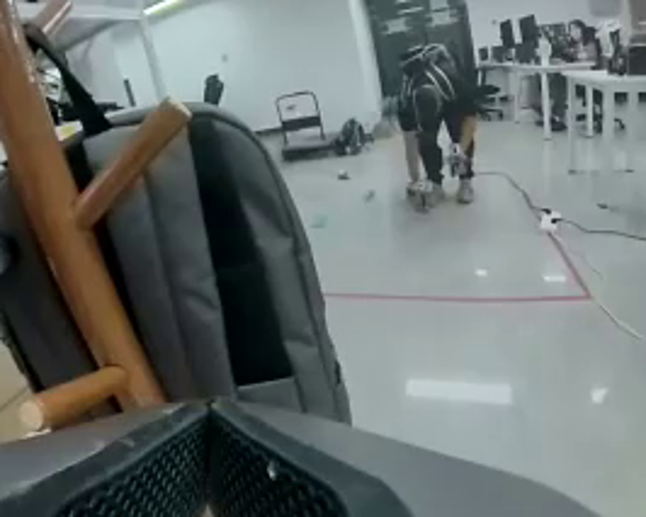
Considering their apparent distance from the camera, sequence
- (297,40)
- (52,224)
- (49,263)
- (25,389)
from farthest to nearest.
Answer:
(297,40)
(25,389)
(49,263)
(52,224)

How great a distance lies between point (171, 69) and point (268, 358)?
531.8 centimetres

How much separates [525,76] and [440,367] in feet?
13.47

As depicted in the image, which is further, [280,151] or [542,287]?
[280,151]

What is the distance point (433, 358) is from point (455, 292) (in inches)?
16.35

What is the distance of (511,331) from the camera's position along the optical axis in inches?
52.95

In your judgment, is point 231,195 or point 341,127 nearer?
point 231,195

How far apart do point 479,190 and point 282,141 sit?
2692 millimetres

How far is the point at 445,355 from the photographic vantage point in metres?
1.29

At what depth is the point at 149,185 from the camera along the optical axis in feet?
0.62

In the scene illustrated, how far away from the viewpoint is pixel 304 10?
3.98 meters

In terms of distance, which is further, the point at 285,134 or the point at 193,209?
the point at 285,134

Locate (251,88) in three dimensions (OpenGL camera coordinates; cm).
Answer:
(-85.6, 224.3, -446.4)

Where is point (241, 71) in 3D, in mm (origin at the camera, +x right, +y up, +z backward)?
(-961, 2453, -4353)

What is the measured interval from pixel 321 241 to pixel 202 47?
3677 mm

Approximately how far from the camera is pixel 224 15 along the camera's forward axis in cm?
401.6

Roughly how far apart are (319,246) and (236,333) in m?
1.95

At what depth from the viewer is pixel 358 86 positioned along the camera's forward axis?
4.38 metres

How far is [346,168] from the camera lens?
3718 millimetres

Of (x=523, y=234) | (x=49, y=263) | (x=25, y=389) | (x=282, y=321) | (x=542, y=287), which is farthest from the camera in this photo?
(x=523, y=234)

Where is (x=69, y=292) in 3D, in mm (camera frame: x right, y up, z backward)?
(-143, -22, -175)

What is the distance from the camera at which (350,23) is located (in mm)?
4031

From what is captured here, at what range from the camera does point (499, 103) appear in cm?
468.9
